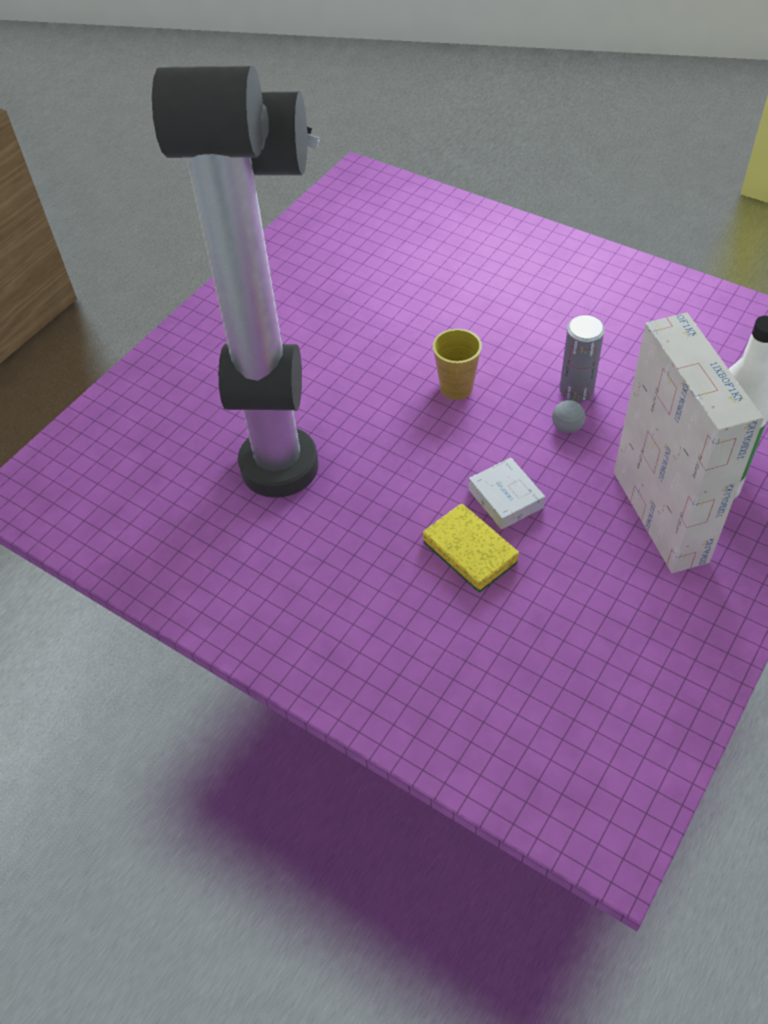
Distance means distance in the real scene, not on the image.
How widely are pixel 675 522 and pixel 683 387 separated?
20.0 cm

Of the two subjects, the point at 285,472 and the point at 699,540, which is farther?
the point at 285,472

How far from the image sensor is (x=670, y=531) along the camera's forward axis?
1.311m

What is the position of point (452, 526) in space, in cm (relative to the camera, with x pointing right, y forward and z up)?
(9.4, 137.6, -2.0)

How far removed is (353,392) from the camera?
1.573 meters

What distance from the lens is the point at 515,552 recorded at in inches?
52.96

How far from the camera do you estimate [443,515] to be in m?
1.420

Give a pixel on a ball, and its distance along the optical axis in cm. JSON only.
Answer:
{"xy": [568, 416], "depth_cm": 146.4}

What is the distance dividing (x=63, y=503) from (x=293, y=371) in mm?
422

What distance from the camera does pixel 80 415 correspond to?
157.0cm

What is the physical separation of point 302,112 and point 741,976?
1.455 m

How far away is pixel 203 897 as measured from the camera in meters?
1.734

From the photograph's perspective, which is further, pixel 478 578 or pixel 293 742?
pixel 293 742

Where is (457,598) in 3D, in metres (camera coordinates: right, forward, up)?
(0.098, 1.336, -0.115)

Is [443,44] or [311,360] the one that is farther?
[443,44]

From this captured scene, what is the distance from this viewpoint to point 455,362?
147.5 centimetres

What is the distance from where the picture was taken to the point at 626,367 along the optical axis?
62.10 inches

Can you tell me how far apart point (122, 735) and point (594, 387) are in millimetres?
1101
